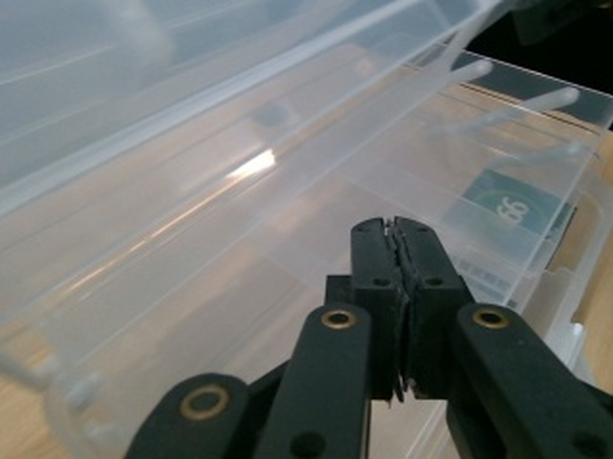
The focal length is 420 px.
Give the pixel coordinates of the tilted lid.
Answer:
(177, 106)

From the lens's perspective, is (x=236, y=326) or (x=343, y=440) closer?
(x=343, y=440)

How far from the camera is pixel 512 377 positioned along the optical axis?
55 mm

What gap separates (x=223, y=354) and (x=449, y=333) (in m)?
0.26

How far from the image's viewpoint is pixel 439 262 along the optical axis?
87 millimetres

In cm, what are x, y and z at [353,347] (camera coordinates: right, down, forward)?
(0.8, 1.9, 6.5)

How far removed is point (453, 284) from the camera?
0.257ft

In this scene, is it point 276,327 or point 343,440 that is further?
point 276,327

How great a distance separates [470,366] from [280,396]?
0.100ft

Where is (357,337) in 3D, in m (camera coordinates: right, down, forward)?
(0.008, 0.018, 0.068)

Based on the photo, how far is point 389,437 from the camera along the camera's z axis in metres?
0.26

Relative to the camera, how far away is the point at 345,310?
7.5 cm

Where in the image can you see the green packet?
(512, 203)

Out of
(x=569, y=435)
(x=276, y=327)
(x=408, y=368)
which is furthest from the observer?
(x=276, y=327)

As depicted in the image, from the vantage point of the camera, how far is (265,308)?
1.105 feet

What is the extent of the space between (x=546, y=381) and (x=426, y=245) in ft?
0.15

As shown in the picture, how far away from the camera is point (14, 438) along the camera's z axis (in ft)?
0.92

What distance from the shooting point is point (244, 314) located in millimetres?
334
